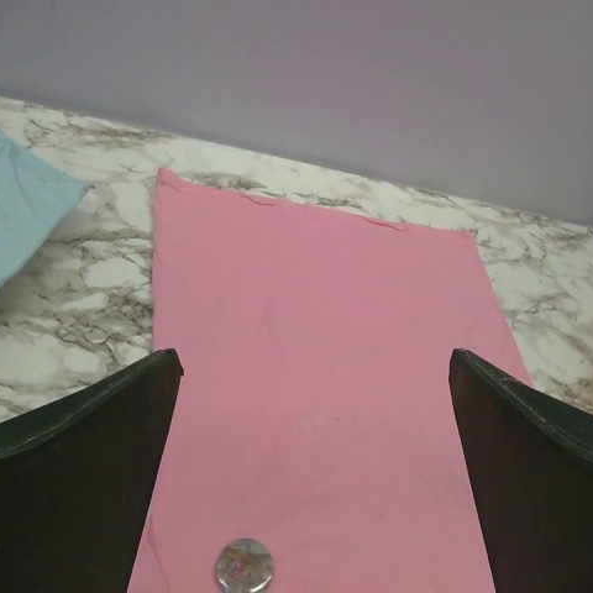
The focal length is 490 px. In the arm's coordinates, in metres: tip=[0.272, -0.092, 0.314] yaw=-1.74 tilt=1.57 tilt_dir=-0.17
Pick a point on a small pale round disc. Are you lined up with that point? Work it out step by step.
Small pale round disc: pixel (246, 571)
Spot straight below the gripper: (181, 565)
Error right in the picture ≈ 0.050 m
Error up in the picture ≈ -0.002 m
Picture right, in the arm's axes = (cos(yaw), sin(yaw)) = (cos(-1.74), sin(-1.74)) = (-0.168, -0.986)
Picture up, in the arm's axes = (-sin(yaw), cos(yaw)) = (0.986, -0.168)
Move = error right · picture right + error up · picture up = 0.050 · (-0.168, -0.986) + (-0.002) · (0.986, -0.168) = (-0.010, -0.049) m
Target = tip + move = (0.272, -0.092) + (-0.010, -0.049) = (0.262, -0.141) m
Distance to move = √((-0.010)² + (-0.049)²) = 0.050 m
Lined up (within 0.02 m)? 0.050 ≥ 0.02, so no
